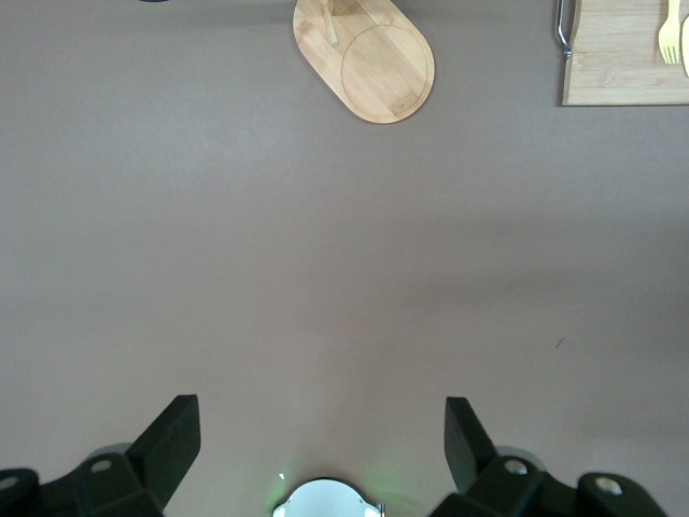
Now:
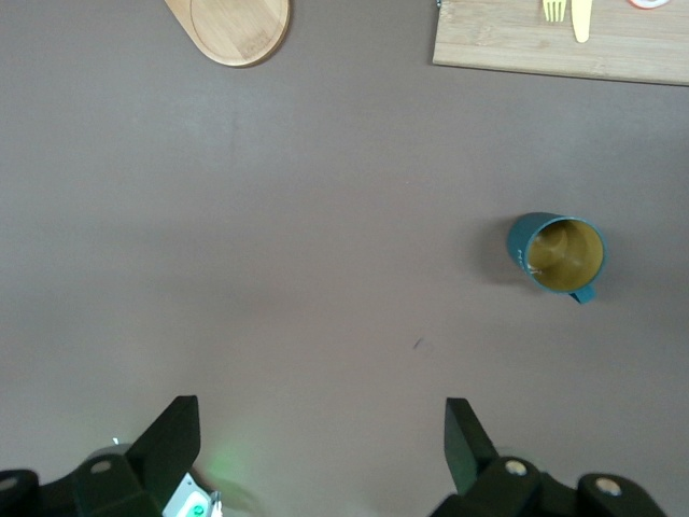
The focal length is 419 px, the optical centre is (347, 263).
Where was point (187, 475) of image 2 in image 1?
[355, 494]
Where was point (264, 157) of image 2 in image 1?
[415, 201]
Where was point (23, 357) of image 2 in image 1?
hidden
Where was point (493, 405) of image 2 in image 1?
[627, 386]
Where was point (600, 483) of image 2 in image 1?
on the gripper
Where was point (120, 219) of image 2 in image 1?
[276, 272]
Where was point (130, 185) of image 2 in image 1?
[286, 240]
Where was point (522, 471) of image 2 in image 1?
on the gripper
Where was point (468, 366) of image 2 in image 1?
[604, 356]
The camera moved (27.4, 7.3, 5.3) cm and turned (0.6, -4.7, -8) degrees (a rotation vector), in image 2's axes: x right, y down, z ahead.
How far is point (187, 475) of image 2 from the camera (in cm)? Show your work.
Match in image 1: (355, 494)
Lens distortion: small
Corrected for the turn = (355, 494) rotated by (-0.6, 4.7, 8) degrees = (357, 501)
Shift in x = 357 - 187 = 170 px
Pixels from centre = 357 - 347 = 10 px
Depth = (focal length × move right - pixels from centre × move ahead) / shift = (419 × 27.4 - 10 × 5.3) / 170 = (11480.6 - 53) / 170 = 11427.6 / 170 = 67.2 cm
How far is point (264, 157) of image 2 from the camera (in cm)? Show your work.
Match in image 1: (415, 201)
Lens distortion: small
Corrected for the turn = (415, 201) rotated by (-0.6, 4.7, 8) degrees = (458, 217)
Shift in x = 458 - 264 = 194 px
Pixels from centre = 458 - 347 = 111 px
Depth = (focal length × move right - pixels from centre × move ahead) / shift = (419 × 27.4 - 111 × 5.3) / 194 = (11480.6 - 588.3) / 194 = 10892.3 / 194 = 56.1 cm
